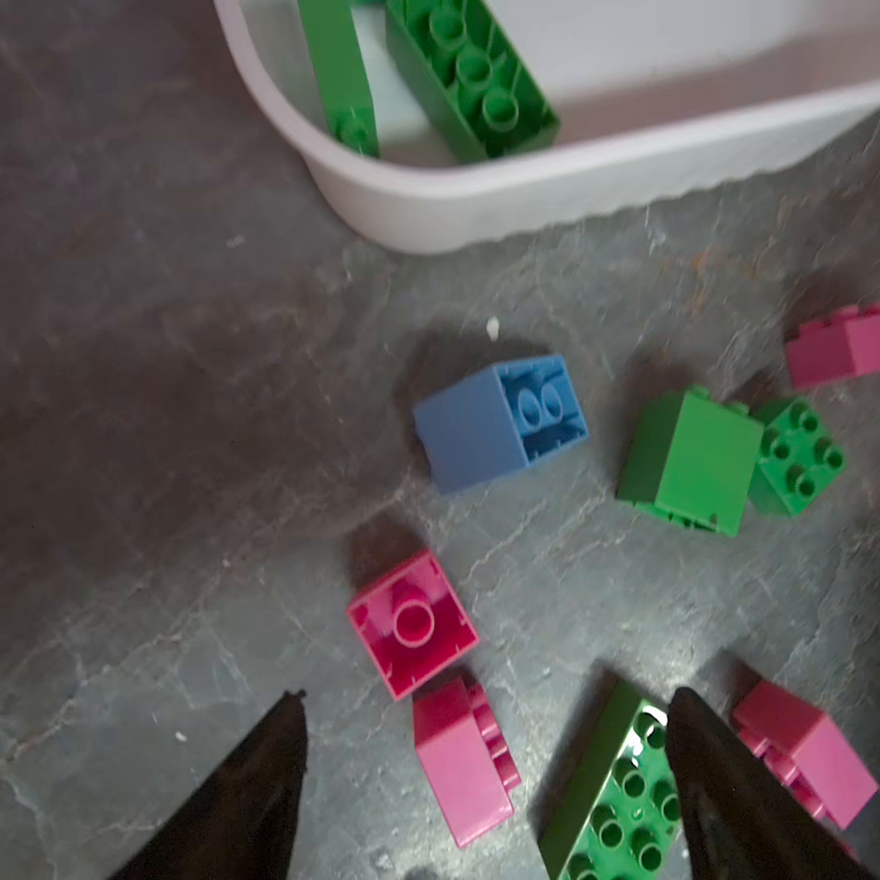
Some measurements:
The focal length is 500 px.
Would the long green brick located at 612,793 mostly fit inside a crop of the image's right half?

yes

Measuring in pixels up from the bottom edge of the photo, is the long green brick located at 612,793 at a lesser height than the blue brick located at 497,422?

yes

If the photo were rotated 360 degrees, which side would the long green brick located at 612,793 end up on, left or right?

right

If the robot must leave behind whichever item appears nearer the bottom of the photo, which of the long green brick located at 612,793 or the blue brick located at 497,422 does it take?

the blue brick

